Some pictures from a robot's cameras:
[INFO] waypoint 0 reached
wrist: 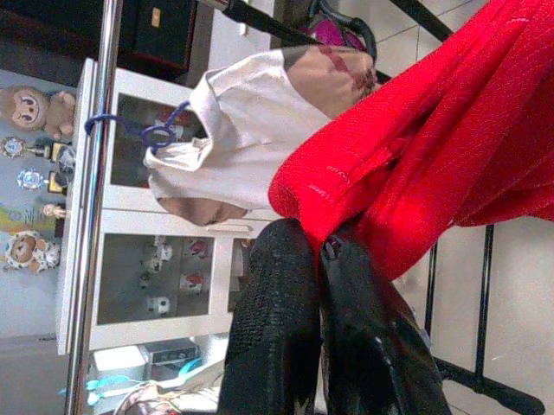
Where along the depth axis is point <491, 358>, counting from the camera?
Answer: Roughly 83.6 centimeters.
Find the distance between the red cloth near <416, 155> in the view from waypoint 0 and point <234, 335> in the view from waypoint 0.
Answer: Roughly 6.2 centimeters.
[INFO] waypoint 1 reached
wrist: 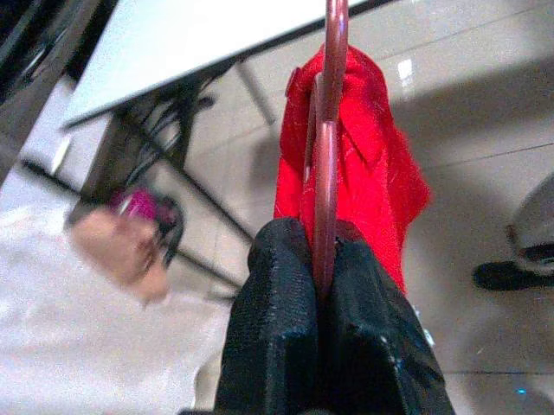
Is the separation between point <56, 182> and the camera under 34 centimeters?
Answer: No.
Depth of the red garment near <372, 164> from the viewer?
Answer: Roughly 11.4 centimeters.
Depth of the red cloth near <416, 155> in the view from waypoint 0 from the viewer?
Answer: Roughly 8.8 centimeters.
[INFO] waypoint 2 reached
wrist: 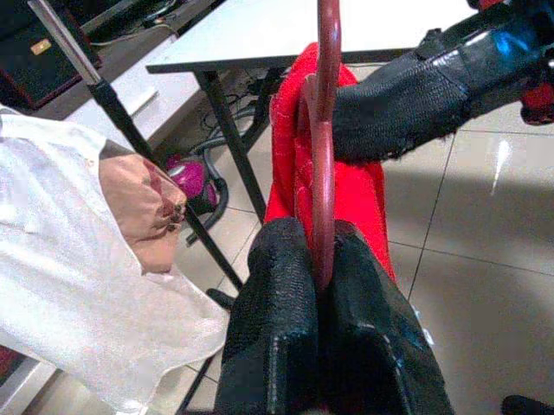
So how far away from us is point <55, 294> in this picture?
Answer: Roughly 47.7 centimeters.
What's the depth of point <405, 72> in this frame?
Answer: Roughly 10.7 centimeters.
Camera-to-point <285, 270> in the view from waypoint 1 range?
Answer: Roughly 6.6 centimeters.
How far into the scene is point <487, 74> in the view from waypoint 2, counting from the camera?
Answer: Roughly 10.1 centimeters.
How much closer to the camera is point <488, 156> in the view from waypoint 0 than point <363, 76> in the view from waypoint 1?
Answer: 3.2 centimeters.
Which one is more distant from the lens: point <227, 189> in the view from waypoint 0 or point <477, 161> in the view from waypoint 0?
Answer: Point <227, 189> in the view from waypoint 0.
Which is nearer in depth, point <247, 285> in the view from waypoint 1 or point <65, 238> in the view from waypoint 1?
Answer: Point <247, 285> in the view from waypoint 1.
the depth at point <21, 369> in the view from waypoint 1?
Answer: Roughly 46.3 centimeters.
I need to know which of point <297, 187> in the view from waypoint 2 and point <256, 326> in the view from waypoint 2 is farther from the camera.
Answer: Point <297, 187> in the view from waypoint 2.
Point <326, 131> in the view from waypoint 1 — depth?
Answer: Roughly 6.8 centimeters.
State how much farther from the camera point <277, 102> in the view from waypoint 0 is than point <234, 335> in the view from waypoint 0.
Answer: Roughly 41.2 centimeters.
